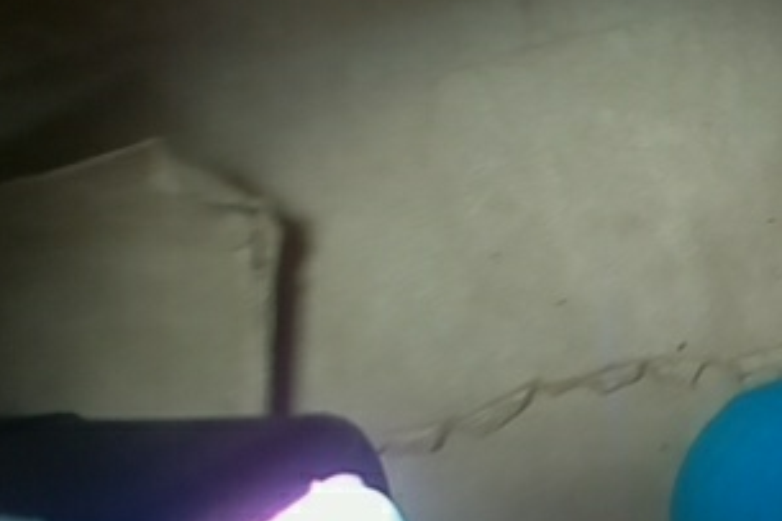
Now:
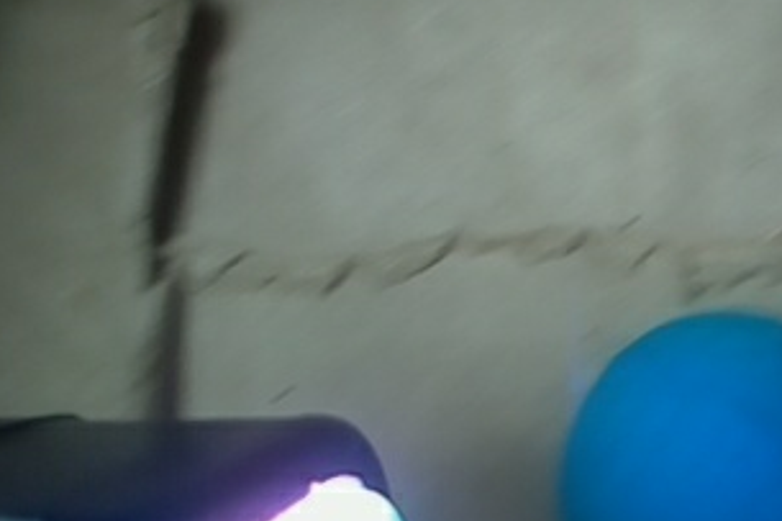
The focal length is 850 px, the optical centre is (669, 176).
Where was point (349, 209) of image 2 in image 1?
[442, 376]
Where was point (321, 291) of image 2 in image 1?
[428, 452]
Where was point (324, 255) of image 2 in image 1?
[425, 420]
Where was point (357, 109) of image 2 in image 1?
[435, 290]
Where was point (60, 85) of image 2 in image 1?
[170, 312]
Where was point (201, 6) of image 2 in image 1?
[288, 226]
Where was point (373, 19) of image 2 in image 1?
[436, 212]
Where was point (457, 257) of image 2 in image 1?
[541, 402]
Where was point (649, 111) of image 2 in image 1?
[681, 251]
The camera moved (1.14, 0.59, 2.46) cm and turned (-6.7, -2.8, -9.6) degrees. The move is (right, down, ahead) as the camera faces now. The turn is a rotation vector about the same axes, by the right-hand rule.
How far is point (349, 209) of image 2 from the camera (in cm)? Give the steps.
In image 1: (442, 376)
Lens distortion: small
With the camera's turn undone = (442, 376) rotated by (6.7, 2.8, 9.6) degrees = (468, 236)
Disparity in x = 468 - 349 = 119 px
Pixels from centre = 468 - 669 = -201 px
Depth = (focal length * move right - pixels from centre * move ahead) / disparity = (850 * 1.14 - (-201) * 2.46) / 119 = (969 - (-494.46)) / 119 = 1463.46 / 119 = 12.3 cm
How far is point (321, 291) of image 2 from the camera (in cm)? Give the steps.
In image 1: (428, 452)
Lens distortion: small
With the camera's turn undone = (428, 452) rotated by (6.7, 2.8, 9.6) degrees = (445, 305)
Disparity in x = 445 - 321 = 124 px
Pixels from centre = 445 - 669 = -224 px
Depth = (focal length * move right - pixels from centre * move ahead) / disparity = (850 * 1.14 - (-224) * 2.46) / 124 = (969 - (-551.04)) / 124 = 1520.04 / 124 = 12.3 cm
